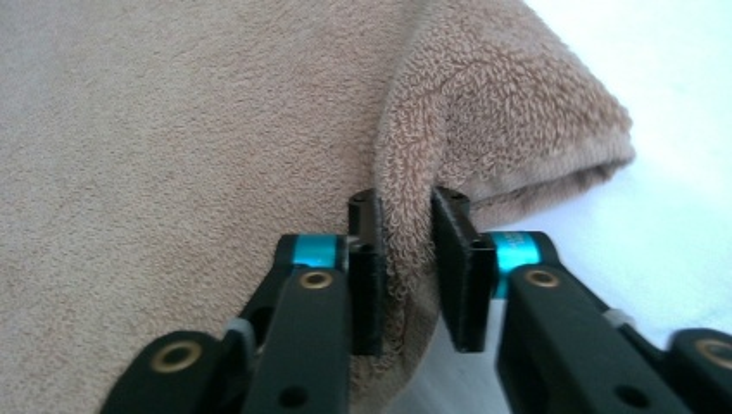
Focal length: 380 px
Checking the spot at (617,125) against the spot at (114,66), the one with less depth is the spot at (617,125).
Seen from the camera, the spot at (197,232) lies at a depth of 10.8 cm.
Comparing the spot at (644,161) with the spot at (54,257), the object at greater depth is the spot at (54,257).
